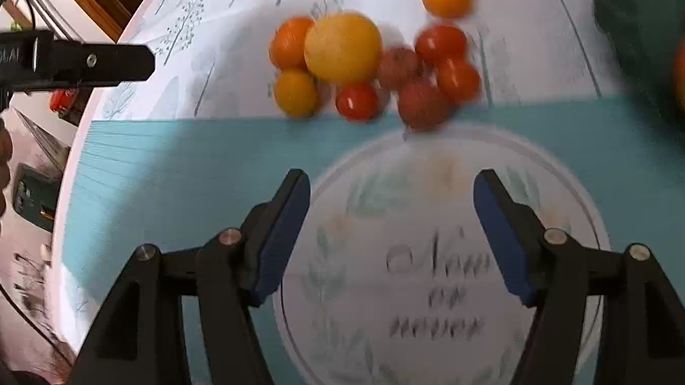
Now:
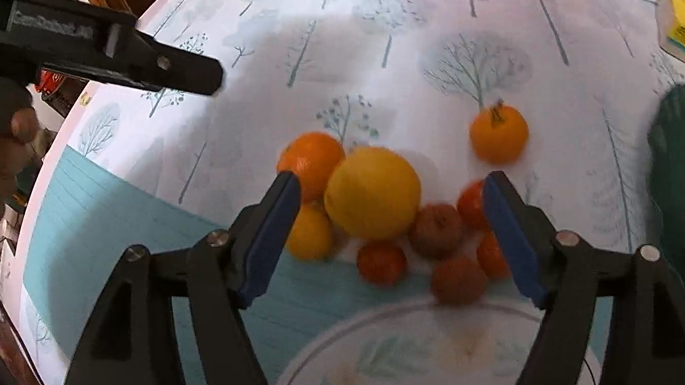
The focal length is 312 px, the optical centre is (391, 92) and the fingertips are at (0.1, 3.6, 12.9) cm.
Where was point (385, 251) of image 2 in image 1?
[357, 92]
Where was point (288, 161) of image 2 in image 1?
[276, 40]
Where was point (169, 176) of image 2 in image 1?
[184, 100]
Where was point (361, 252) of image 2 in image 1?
[338, 96]
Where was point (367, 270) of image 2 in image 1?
[344, 110]
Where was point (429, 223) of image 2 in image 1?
[390, 61]
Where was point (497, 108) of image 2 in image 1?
out of view
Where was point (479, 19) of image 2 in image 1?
out of view
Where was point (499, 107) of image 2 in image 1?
out of view
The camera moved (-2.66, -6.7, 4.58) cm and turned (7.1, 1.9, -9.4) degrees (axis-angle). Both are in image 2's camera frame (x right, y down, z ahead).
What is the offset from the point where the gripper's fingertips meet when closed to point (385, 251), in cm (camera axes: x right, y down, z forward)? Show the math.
Match in image 1: (357, 92)
Lens distortion: too large to triangulate
Depth ~ 15.1 cm
Right of the camera ~ -0.3 cm
Down from the camera ~ 8.4 cm
From the fingertips = (right, down, depth) - fingertips = (-0.3, 8.4, 15.1) - (0.1, 3.6, 12.9) = (-0.4, 4.8, 2.2) cm
Is that point where the fingertips would close? no
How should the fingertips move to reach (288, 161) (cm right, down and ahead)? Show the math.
Match in image 1: (276, 40)
Lens distortion: too large to triangulate
Depth ~ 17.5 cm
Right of the camera ~ -6.1 cm
Down from the camera ~ 4.1 cm
From the fingertips = (right, down, depth) - fingertips = (-6.1, 4.1, 17.5) - (0.1, 3.6, 12.9) = (-6.2, 0.5, 4.6) cm
Is that point where the fingertips would close? no
